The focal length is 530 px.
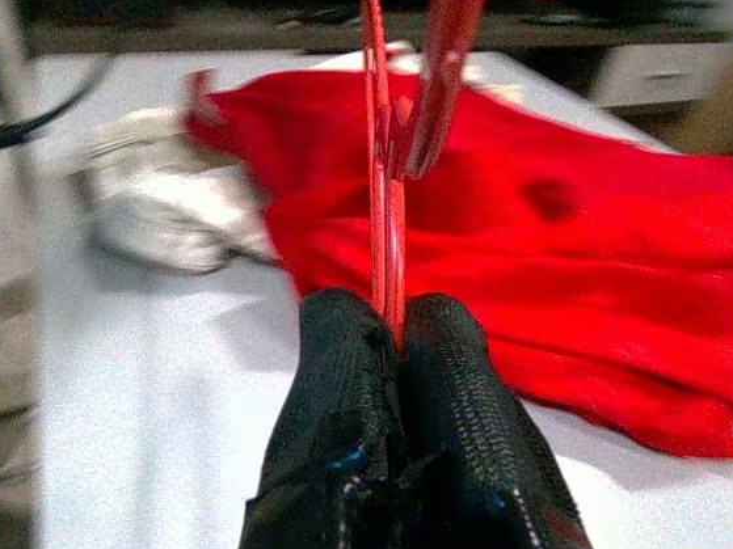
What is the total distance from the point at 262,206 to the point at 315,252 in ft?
0.231

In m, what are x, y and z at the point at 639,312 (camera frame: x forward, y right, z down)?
(0.332, 0.166, 0.023)

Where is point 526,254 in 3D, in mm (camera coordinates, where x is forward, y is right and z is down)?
(319, 94, -12)

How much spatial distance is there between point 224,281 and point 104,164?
0.589ft

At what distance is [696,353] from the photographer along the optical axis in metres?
0.313

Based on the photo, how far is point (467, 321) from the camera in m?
0.086

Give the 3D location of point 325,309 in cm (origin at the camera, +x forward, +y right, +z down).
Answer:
(8.5, -0.7, 0.6)

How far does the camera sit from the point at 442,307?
89 mm

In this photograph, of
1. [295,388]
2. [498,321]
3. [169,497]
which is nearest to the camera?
[295,388]

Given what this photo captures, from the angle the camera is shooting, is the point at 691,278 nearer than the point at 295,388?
No

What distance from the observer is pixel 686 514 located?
0.263m

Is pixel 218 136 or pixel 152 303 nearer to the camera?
pixel 152 303

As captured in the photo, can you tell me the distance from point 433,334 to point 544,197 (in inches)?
12.76

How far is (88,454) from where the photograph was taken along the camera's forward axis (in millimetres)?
231

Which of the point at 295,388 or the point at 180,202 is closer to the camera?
the point at 295,388

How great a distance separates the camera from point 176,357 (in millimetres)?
281

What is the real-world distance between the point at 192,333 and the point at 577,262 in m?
0.227

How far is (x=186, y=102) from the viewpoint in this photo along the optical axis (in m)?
0.403

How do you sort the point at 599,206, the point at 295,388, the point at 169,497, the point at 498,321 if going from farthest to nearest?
the point at 599,206 → the point at 498,321 → the point at 169,497 → the point at 295,388

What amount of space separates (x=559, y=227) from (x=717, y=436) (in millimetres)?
148

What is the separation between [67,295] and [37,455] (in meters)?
0.102

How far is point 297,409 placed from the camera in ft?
0.214

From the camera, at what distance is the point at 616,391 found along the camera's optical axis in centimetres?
28.3
